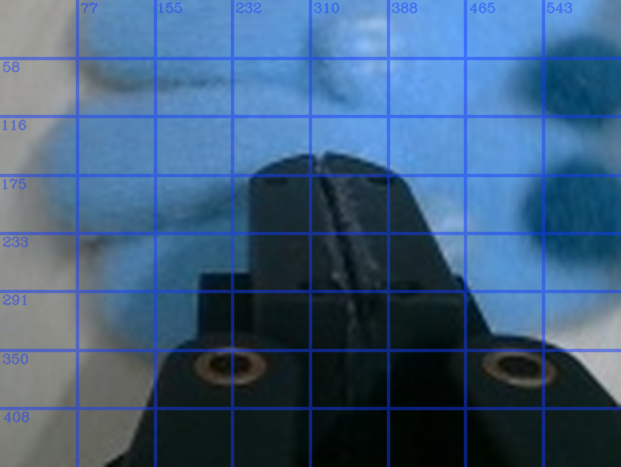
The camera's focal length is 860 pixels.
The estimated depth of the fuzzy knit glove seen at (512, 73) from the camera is 12.3 centimeters.
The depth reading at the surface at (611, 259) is 11.8 centimeters.
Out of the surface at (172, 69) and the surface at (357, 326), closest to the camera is the surface at (357, 326).
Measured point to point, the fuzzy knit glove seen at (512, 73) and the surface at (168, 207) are 5.2 centimeters apart.
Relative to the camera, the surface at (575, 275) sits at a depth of 11.8 centimeters.
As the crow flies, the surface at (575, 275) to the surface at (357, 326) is 5.1 centimeters.
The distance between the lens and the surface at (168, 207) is 11.4 centimeters.
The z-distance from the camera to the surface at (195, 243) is 11.1 centimeters.
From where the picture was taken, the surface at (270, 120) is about 11.7 centimeters away.
